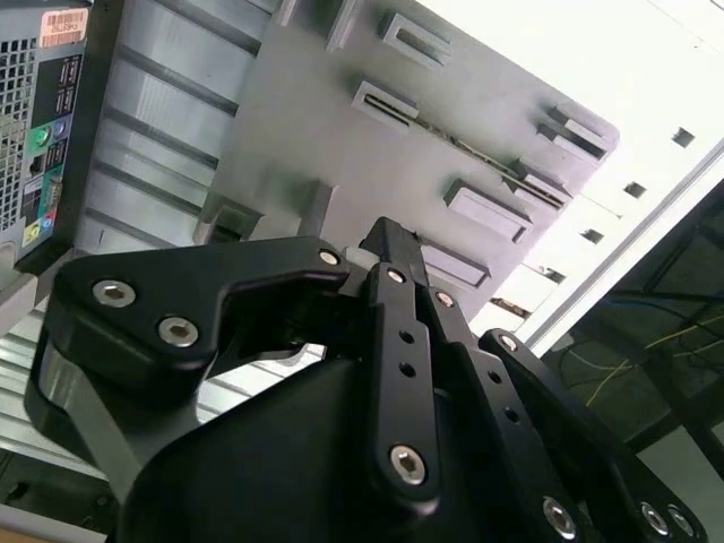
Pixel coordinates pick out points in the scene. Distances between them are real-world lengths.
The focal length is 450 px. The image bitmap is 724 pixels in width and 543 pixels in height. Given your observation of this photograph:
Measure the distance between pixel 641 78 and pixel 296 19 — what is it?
8.01 inches

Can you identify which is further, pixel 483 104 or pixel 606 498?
pixel 483 104

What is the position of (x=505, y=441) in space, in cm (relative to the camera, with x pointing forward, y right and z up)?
(7.7, 2.5, -3.0)

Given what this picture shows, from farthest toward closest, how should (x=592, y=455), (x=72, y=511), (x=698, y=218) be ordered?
(x=72, y=511)
(x=698, y=218)
(x=592, y=455)

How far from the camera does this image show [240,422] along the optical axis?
2.66 inches

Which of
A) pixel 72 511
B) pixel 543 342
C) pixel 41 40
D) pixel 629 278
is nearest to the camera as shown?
pixel 41 40

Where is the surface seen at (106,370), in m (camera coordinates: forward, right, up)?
(0.071, -0.040, -0.016)

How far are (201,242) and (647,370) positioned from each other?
1528 mm

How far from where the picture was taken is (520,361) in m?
0.12

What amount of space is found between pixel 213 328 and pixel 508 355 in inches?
3.00

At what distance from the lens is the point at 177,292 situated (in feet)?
0.27

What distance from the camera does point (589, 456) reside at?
0.10 metres

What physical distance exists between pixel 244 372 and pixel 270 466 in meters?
0.36

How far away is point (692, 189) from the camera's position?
29.4 centimetres

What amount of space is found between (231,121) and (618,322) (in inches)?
54.63

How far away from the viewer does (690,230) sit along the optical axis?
3.700 ft

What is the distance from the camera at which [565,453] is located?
10.0 cm

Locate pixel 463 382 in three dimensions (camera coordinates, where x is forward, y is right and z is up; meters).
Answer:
(0.096, 0.022, -0.025)

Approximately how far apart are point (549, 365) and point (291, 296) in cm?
153.7

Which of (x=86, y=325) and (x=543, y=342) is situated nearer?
(x=86, y=325)

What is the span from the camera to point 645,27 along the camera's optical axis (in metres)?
0.25

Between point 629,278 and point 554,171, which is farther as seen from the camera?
point 629,278

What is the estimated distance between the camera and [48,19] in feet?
0.69
